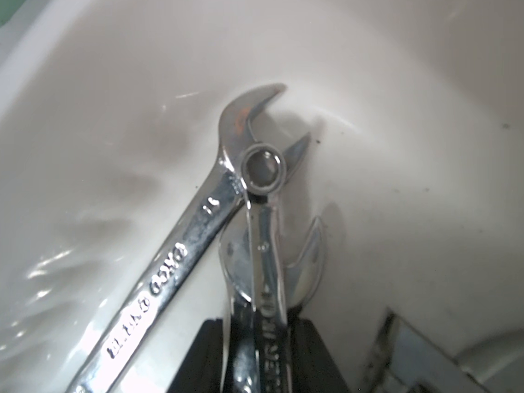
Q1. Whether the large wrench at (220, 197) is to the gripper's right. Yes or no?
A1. no

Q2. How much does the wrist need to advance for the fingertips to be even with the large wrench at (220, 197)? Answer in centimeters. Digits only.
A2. 2.2

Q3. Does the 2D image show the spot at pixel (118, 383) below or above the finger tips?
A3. below

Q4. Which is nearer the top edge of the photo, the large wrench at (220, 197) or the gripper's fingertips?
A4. the large wrench at (220, 197)

